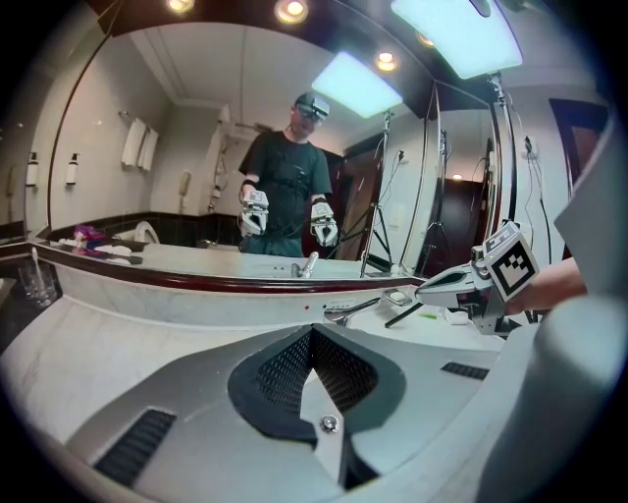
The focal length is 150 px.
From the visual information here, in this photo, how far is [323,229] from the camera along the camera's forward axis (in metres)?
0.660

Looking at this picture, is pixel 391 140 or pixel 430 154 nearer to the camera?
pixel 430 154

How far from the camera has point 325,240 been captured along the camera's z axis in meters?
0.630

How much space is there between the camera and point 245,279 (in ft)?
0.973

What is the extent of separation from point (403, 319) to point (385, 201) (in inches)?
34.34

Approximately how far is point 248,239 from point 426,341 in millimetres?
948

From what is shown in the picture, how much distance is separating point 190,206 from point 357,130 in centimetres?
206.4

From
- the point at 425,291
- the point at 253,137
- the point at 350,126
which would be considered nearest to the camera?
the point at 425,291

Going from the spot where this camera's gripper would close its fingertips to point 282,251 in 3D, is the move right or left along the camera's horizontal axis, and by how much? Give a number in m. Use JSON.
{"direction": "left", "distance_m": 0.195}

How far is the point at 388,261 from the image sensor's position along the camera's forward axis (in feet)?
3.197

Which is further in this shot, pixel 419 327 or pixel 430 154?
pixel 430 154

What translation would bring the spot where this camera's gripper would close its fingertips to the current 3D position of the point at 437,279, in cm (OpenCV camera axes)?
(22.0, 0.1, 10.9)

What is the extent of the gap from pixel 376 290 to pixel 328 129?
1930mm

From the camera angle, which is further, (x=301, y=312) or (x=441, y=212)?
(x=441, y=212)

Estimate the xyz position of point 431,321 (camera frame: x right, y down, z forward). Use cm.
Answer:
(47.6, 28.9, 46.0)

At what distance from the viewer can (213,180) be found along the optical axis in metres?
1.598

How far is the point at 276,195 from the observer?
31.60 inches

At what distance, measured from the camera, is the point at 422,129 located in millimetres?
758

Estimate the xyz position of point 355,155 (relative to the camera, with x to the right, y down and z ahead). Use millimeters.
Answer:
(552, -1183, 1640)

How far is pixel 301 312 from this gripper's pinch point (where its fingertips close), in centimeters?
28.2

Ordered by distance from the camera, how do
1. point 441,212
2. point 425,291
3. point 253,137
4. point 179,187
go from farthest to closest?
point 253,137
point 179,187
point 441,212
point 425,291

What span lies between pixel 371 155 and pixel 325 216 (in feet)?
4.444

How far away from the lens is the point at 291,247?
0.942 metres

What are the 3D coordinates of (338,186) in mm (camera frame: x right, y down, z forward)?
(339, -822, 1812)

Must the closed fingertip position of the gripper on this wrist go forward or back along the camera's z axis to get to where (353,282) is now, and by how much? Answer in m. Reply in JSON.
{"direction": "forward", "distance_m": 0.304}

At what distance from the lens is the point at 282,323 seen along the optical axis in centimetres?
35.2

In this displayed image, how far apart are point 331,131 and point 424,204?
1482 mm
